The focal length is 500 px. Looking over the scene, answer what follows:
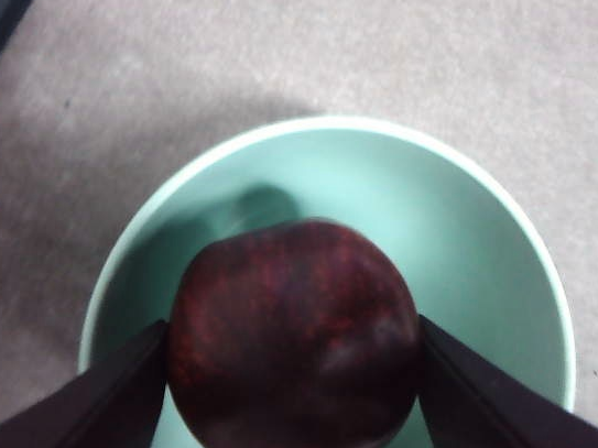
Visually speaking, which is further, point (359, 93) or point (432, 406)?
point (359, 93)

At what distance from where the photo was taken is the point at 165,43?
0.177 metres

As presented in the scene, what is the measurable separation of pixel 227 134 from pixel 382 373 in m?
0.108

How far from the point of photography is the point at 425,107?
7.48 inches

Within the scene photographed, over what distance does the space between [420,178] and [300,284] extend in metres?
0.063

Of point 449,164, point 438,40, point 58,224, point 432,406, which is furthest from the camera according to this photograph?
point 438,40

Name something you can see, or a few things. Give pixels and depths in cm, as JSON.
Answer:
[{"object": "bowl", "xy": [504, 266], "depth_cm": 14.2}, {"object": "plum", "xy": [294, 345], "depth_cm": 9.7}]

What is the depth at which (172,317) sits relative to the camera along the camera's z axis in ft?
0.364

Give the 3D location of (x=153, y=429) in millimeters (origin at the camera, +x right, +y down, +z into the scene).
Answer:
(-32, 45, 111)

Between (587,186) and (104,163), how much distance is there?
0.182 m

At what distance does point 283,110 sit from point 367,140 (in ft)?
0.190

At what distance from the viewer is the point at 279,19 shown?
18.4 centimetres

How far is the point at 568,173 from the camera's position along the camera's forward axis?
19.7cm

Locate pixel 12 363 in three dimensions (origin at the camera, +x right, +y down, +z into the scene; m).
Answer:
(-0.093, 0.045, 0.163)

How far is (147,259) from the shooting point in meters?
0.133

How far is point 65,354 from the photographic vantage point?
165mm

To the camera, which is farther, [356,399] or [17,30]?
[17,30]

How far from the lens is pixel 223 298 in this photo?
103 mm
